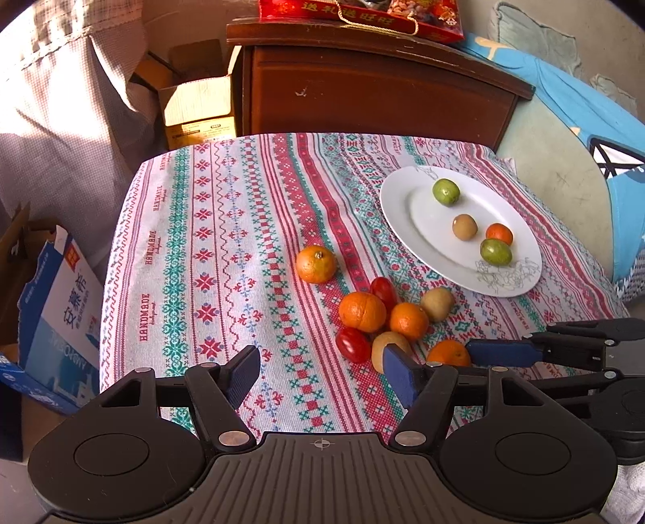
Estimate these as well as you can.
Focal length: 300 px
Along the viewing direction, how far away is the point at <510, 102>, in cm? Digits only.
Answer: 38.6
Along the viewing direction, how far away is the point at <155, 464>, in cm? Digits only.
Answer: 4.6
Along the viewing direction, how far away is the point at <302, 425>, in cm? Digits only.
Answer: 16.8
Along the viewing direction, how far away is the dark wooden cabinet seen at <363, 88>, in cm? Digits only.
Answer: 34.4
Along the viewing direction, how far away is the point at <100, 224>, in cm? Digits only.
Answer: 41.3
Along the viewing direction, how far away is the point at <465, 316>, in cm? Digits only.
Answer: 23.8
